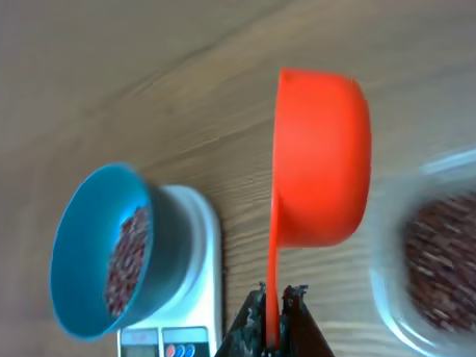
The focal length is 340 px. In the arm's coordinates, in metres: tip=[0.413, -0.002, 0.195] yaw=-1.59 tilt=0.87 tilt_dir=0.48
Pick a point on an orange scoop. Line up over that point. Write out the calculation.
Orange scoop: pixel (321, 159)
Spot straight below the gripper: (391, 301)
Error right in the picture ≈ 0.016 m, after correcting for the viewing angle (in raw pixels, the point is left of the landing spot)
Error up in the picture ≈ 0.040 m
Picture right, in the arm's axes = (cos(yaw), sin(yaw)) = (cos(-1.59), sin(-1.59)) = (-0.019, -1.000)
Picture up, in the arm's axes = (-sin(yaw), cos(yaw)) = (1.000, -0.019)
Move = error right × picture right + error up × picture up = 0.016 × (-0.019, -1.000) + 0.040 × (1.000, -0.019) = (0.040, -0.017) m
Target = tip + move = (0.413, -0.002) + (0.040, -0.017) = (0.453, -0.019) m
Length of the move = √(0.040² + (-0.017)²) = 0.043 m
Lined up before the move (within 0.02 m)? 0.043 ≥ 0.02, so no
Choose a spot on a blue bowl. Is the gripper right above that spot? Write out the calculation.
Blue bowl: pixel (113, 192)
Spot straight below the gripper: (391, 301)
Error right in the picture ≈ -0.301 m
Error up in the picture ≈ 0.113 m
Picture right, in the arm's axes = (cos(yaw), sin(yaw)) = (cos(-1.59), sin(-1.59)) = (-0.019, -1.000)
Picture up, in the arm's axes = (-sin(yaw), cos(yaw)) = (1.000, -0.019)
Move = error right × picture right + error up × picture up = -0.301 × (-0.019, -1.000) + 0.113 × (1.000, -0.019) = (0.119, 0.299) m
Target = tip + move = (0.413, -0.002) + (0.119, 0.299) = (0.532, 0.297) m
Length of the move = √(0.119² + 0.299²) = 0.322 m
Lined up (within 0.02 m)? 0.322 ≥ 0.02, so no
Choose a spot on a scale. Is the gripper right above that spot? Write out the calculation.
Scale: pixel (168, 343)
Spot straight below the gripper: (391, 301)
Error right in the picture ≈ -0.249 m
Error up in the picture ≈ -0.047 m
Picture right, in the arm's axes = (cos(yaw), sin(yaw)) = (cos(-1.59), sin(-1.59)) = (-0.019, -1.000)
Picture up, in the arm's axes = (-sin(yaw), cos(yaw)) = (1.000, -0.019)
Move = error right × picture right + error up × picture up = -0.249 × (-0.019, -1.000) + (-0.047) × (1.000, -0.019) = (-0.042, 0.250) m
Target = tip + move = (0.413, -0.002) + (-0.042, 0.250) = (0.371, 0.248) m
Length of the move = √((-0.042)² + 0.250²) = 0.254 m
Lined up (within 0.02 m)? 0.254 ≥ 0.02, so no
